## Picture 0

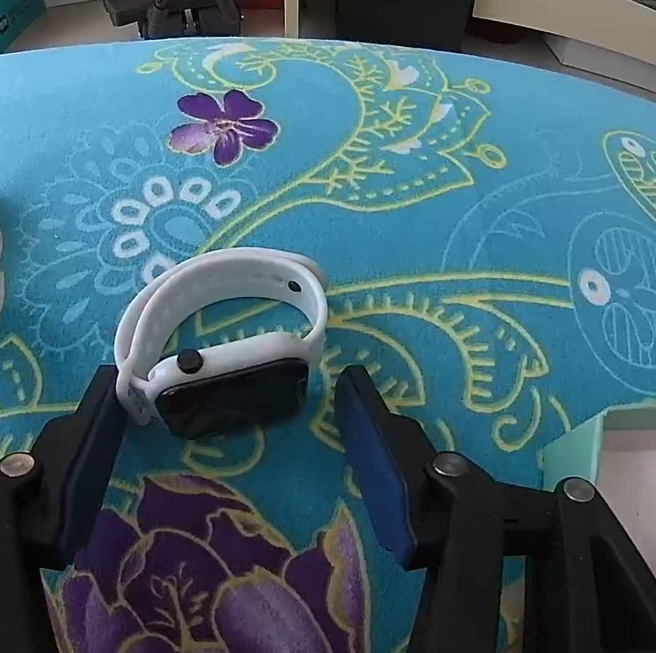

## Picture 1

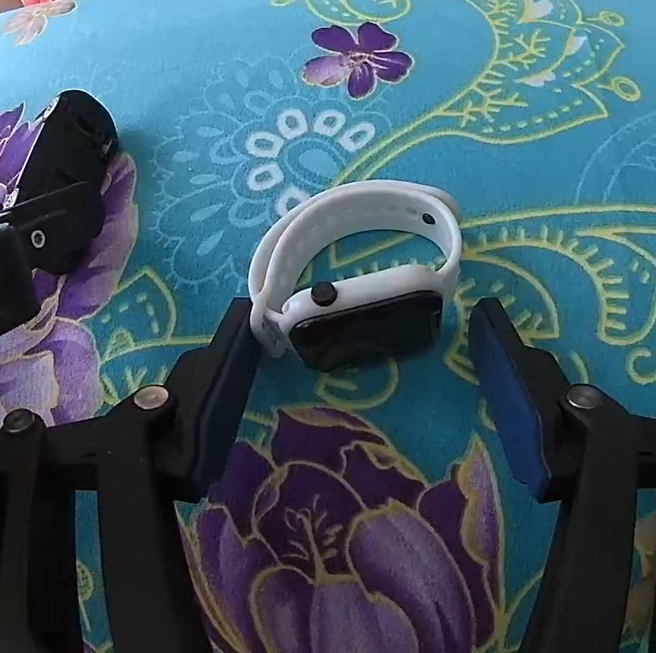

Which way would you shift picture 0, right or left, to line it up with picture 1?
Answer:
right
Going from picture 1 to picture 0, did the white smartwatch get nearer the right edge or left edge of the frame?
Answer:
left edge
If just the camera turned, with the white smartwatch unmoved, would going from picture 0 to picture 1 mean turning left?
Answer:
yes
